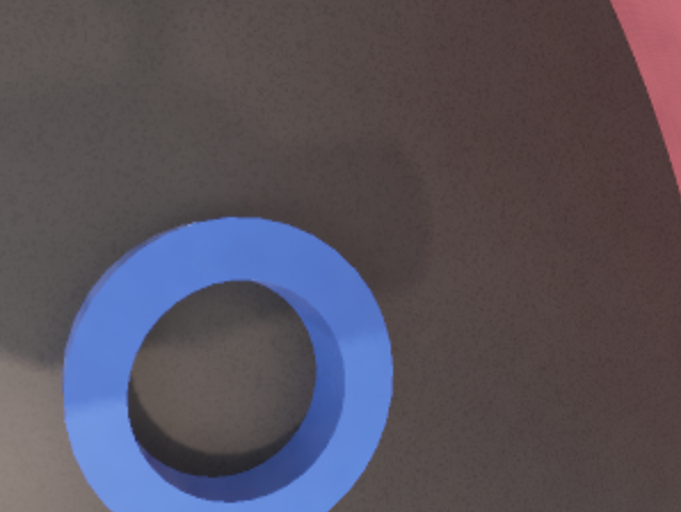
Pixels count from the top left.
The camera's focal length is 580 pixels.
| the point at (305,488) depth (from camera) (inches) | 7.7 |
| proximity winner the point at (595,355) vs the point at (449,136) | point at (449,136) |
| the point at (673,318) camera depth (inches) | 13.5 |
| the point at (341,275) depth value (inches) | 7.8 |
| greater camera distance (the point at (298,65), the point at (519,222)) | point at (519,222) |
